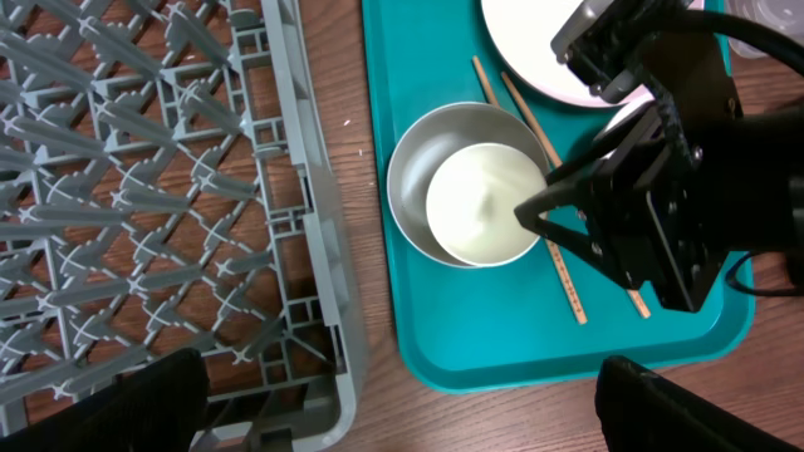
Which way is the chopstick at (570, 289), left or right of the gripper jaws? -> Right
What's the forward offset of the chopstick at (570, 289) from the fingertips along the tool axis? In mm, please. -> 214 mm
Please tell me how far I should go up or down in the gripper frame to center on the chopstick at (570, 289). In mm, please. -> Down by 125 mm
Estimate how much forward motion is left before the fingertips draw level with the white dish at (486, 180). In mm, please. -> 173 mm
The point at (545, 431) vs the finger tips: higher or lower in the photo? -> Lower
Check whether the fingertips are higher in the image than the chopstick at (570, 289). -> No
